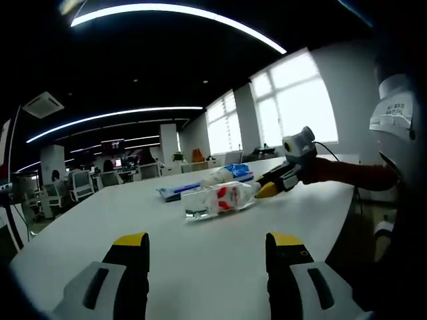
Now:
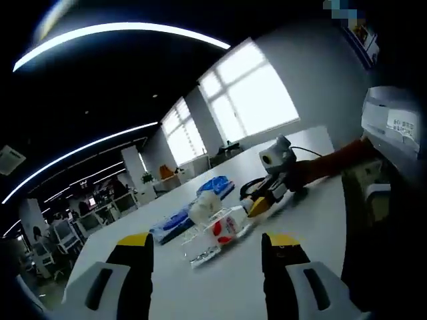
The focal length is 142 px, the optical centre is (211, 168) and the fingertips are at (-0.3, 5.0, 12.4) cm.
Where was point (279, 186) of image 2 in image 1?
[292, 177]
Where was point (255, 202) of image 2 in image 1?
[265, 185]
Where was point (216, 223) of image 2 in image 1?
[222, 188]
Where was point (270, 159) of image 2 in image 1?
[290, 147]
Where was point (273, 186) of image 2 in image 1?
[285, 175]
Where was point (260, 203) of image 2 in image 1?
[269, 187]
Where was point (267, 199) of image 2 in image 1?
[276, 186]
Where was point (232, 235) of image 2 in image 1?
[233, 204]
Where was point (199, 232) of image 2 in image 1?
[204, 190]
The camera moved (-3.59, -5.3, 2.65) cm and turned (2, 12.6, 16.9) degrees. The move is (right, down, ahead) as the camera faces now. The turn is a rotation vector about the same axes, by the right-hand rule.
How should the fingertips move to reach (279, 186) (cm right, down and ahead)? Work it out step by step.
In image 1: (292, 177)
Lens distortion: significant, but it mostly cancels in the depth
Without the rotation = (292, 177) rotated by (-2, -12.6, -16.9) degrees = (255, 163)
Parallax in x = 255 - 279 = -24 px
Pixels from centre = 255 - 211 = 44 px
Depth = (focal length * move right - pixels from centre * move ahead) / parallax = (142 * (-3.59) - 44 * 2.65) / (-24) = (-509.78 - 116.6) / (-24) = -626.38 / (-24) = 26.1 cm
Right of the camera: about 13.8 cm
Down from the camera: about 3.6 cm
Offset = (right, down, depth) - fingertips = (13.8, 3.6, 26.1) - (-0.3, 5.0, 12.4) = (14.1, -1.4, 13.7) cm
Between the fingers? no
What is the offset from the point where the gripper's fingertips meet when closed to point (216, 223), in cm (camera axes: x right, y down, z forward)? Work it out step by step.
In image 1: (222, 188)
Lens distortion: too large to triangulate
Depth: about 24.3 cm
Right of the camera: about 0.9 cm
Down from the camera: about 9.9 cm
Offset = (right, down, depth) - fingertips = (0.9, 9.9, 24.3) - (-0.3, 5.0, 12.4) = (1.2, 4.9, 11.9) cm
Between the fingers? no
